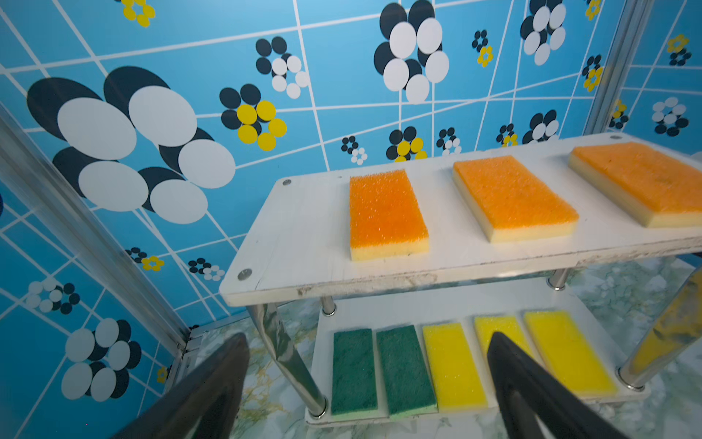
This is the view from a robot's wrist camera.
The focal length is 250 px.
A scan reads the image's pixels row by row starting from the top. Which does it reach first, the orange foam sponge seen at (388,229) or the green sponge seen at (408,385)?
The orange foam sponge
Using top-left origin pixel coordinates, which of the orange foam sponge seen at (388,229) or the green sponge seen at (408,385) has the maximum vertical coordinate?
The green sponge
